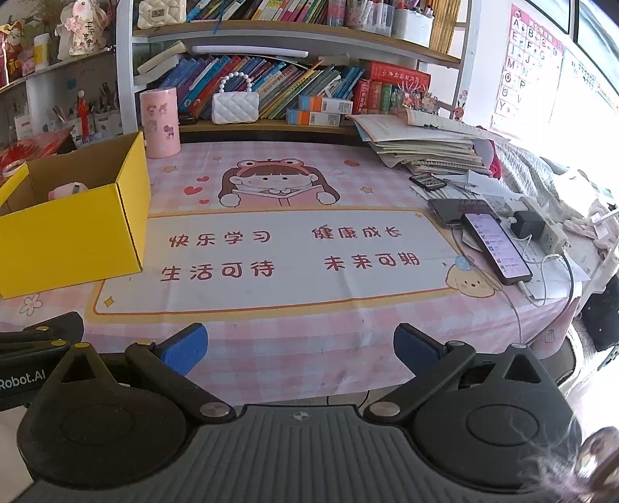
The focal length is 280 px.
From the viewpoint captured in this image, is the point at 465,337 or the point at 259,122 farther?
the point at 259,122

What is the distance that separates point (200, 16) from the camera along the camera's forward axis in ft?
1.71

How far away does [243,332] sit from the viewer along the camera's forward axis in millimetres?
268

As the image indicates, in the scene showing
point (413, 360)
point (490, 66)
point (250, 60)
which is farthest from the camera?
point (490, 66)

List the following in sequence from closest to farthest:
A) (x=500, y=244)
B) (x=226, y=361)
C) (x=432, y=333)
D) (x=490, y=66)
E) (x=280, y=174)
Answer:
(x=226, y=361) → (x=432, y=333) → (x=500, y=244) → (x=280, y=174) → (x=490, y=66)

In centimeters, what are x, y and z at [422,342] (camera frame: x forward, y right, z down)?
(10.2, 4.8, 3.3)

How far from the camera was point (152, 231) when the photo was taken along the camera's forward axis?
0.38 metres

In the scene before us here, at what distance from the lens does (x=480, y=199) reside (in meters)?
0.54

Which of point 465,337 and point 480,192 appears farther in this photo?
point 480,192

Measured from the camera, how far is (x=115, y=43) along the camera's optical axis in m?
0.47

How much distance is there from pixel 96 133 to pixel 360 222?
34.13 inches

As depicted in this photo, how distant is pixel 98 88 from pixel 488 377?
1152mm

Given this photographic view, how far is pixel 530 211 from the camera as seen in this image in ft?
1.50

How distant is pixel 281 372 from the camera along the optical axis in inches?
11.36

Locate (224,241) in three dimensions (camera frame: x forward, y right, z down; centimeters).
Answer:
(37.3, -9.8, -2.1)

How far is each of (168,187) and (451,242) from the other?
49.9cm

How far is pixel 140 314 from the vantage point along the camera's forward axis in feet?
0.88

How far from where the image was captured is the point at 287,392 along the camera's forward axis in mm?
311

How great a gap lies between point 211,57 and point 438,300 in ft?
2.55

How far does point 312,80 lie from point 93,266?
0.72 m

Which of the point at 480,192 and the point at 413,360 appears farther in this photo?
the point at 480,192

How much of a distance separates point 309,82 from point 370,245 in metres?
0.57

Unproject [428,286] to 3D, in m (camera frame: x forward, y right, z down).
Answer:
(0.340, 0.164, 0.037)
